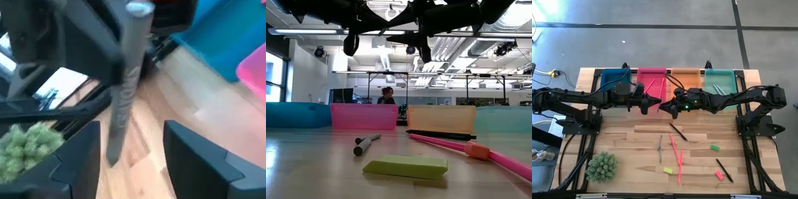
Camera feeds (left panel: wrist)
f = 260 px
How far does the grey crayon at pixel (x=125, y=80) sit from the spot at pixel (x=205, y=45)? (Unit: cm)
42.3 cm.
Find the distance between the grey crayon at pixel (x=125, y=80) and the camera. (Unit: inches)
3.7 in.
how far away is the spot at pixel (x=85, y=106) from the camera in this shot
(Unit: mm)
561 mm.
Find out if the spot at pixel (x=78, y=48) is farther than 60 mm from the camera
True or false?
True.
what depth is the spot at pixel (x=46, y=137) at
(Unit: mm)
445 mm.
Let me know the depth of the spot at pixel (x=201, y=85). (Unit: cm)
43.0 cm.
